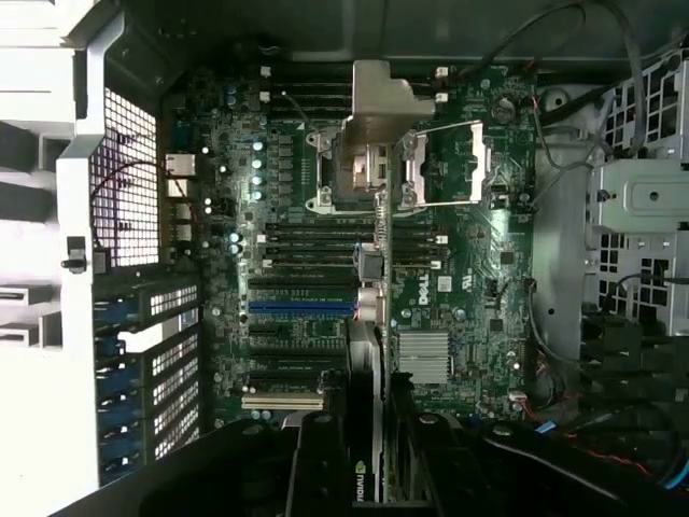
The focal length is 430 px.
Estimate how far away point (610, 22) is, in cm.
27.8
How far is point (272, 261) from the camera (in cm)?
35.2
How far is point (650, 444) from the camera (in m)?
0.29
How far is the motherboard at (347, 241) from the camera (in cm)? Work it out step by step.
True size ~ 30.1 cm
Opposite edges: (175, 247), (531, 235)
Size in pixels = sqrt((531 - 175)**2 + (247 - 235)**2) = 356 px
Depth = focal length * true size / size in pixels = 430 * 30.1 / 356 = 36.4 cm
